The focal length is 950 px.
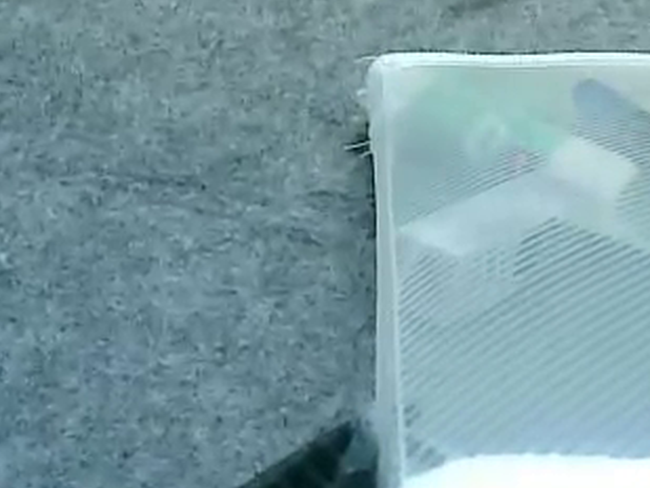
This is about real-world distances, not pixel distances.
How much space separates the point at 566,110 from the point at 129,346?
140mm

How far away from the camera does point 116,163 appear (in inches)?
11.50

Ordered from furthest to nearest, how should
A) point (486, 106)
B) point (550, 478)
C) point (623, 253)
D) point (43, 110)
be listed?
point (43, 110) > point (486, 106) > point (623, 253) > point (550, 478)

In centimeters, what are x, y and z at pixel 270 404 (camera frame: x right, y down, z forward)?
(-1.5, 4.4, 26.3)

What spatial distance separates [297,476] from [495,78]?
18.3 centimetres

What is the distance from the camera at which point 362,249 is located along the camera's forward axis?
0.27 meters

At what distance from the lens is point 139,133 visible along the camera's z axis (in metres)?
0.29

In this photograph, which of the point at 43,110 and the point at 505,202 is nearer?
the point at 505,202

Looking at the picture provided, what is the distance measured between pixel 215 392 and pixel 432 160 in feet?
0.29

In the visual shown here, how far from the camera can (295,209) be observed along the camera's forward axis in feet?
0.92

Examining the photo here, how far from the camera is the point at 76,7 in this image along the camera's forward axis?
311 mm

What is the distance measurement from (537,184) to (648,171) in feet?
0.10

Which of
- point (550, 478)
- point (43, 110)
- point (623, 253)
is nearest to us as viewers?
point (550, 478)

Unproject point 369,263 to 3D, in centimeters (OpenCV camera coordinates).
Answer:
(1.2, 0.6, 27.0)

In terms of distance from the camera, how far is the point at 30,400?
275 mm

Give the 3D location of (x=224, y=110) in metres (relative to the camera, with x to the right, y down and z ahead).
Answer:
(-0.030, -0.040, 0.292)

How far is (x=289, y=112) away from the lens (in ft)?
0.95

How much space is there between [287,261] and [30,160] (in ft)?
0.28

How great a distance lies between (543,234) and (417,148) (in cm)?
4.4

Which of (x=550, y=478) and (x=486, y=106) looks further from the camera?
(x=486, y=106)

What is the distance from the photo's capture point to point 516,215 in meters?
0.25

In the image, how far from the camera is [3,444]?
272mm

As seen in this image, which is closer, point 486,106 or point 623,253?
point 623,253
